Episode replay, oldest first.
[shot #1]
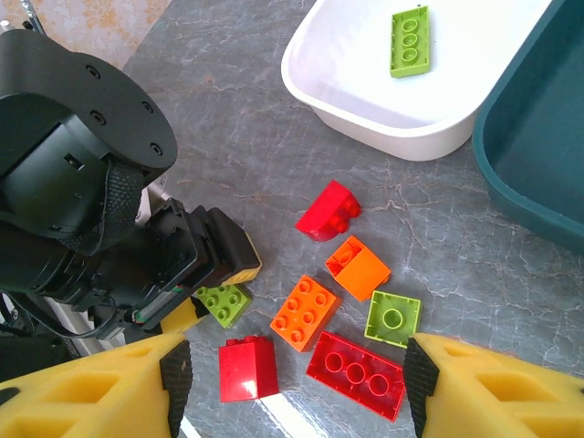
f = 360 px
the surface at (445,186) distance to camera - 270 millimeters
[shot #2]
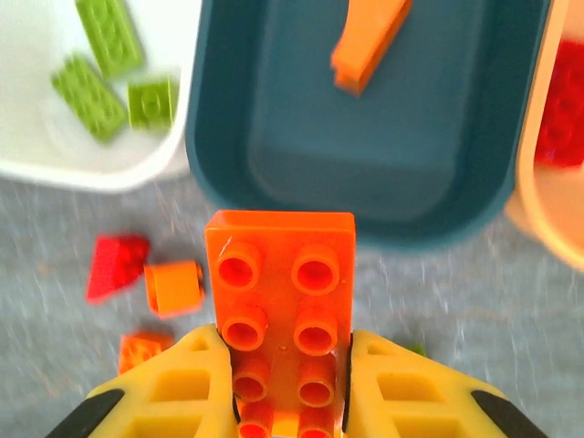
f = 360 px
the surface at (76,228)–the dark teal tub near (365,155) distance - 229 millimeters
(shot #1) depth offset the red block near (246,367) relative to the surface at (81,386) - 185 millimeters
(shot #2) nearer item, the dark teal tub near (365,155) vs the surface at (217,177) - the surface at (217,177)
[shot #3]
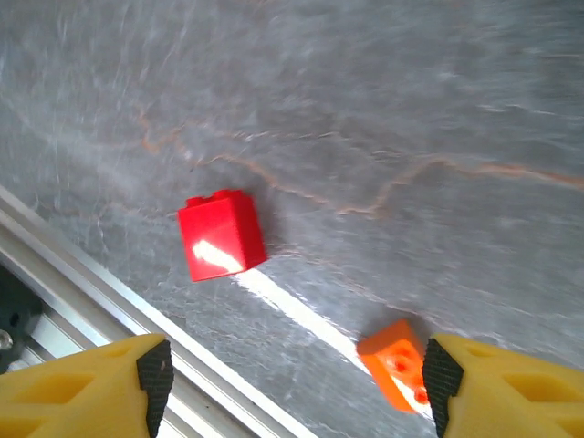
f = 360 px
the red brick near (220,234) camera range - 177 millimeters
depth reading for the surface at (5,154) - 250 millimeters
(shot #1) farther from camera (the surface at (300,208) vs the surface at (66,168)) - the surface at (300,208)
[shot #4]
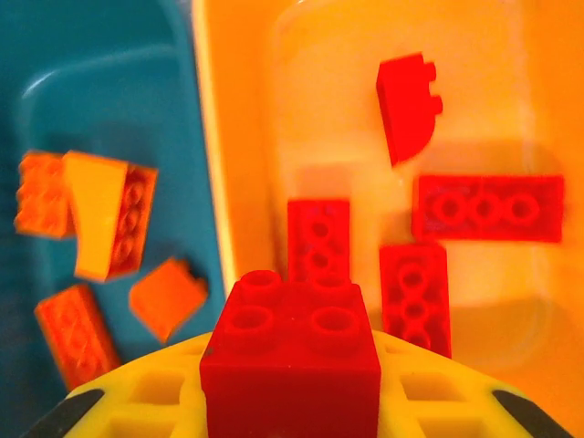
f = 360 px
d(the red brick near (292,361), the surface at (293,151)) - 156 millimeters
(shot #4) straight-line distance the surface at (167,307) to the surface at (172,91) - 127 millimeters
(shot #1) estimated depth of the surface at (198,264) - 217 millimeters
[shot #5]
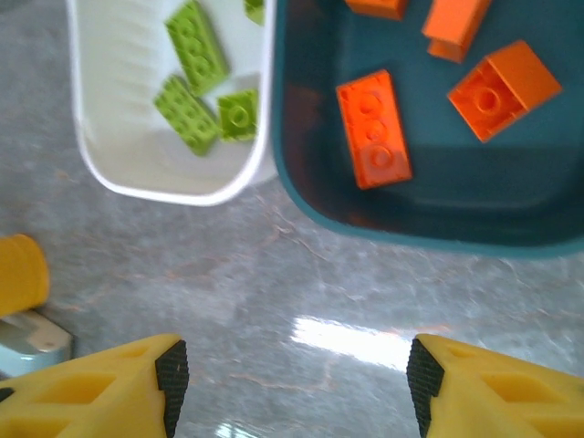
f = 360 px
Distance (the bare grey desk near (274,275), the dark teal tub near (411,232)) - 135 millimeters
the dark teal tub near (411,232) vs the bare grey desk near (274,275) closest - the dark teal tub
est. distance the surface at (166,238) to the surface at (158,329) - 93 millimeters
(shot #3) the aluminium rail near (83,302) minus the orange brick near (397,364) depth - 79 millimeters
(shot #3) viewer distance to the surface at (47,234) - 244 millimeters
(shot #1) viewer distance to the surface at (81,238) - 165 millimeters
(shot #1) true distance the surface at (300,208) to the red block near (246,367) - 135 millimeters
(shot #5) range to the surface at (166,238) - 322 millimeters
